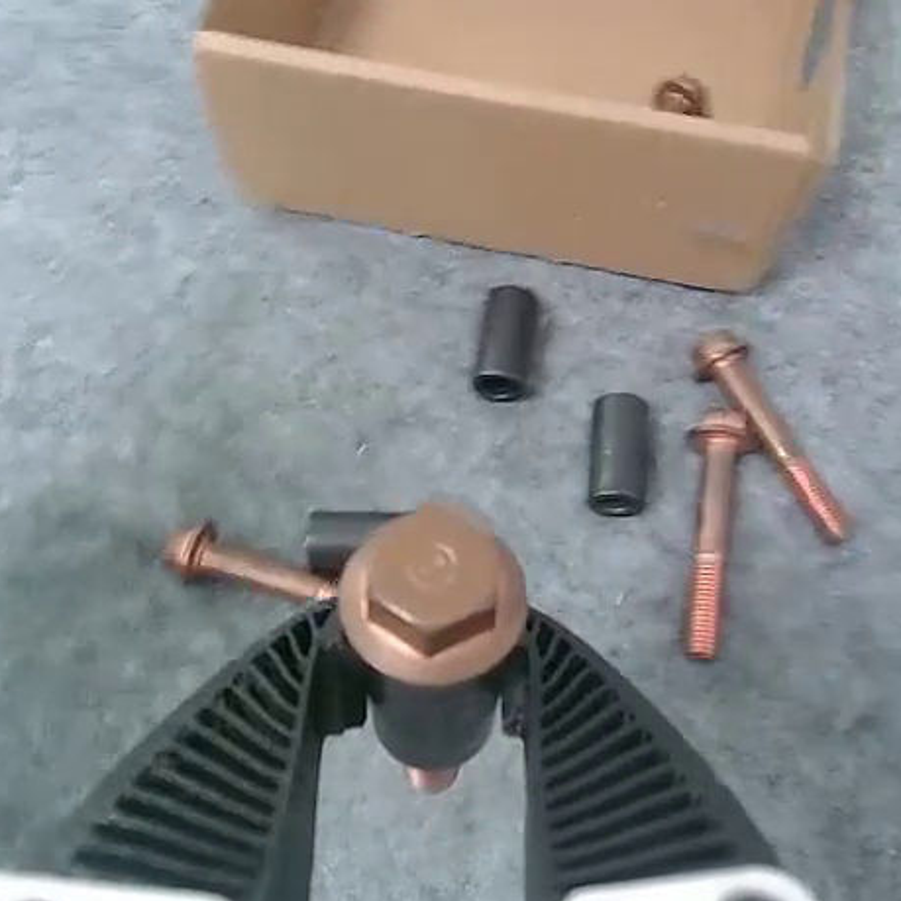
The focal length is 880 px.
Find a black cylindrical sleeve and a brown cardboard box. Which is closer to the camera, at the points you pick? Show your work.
Black cylindrical sleeve: pixel (421, 725), depth: about 12.0 cm
Brown cardboard box: pixel (503, 165), depth: about 27.2 cm
Comparison: 12.0 < 27.2
Answer: black cylindrical sleeve
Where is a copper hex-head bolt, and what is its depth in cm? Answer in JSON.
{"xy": [428, 582], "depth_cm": 11.1}
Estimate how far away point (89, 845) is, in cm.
8.2
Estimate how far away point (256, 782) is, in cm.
9.4
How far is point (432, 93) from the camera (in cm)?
25.3
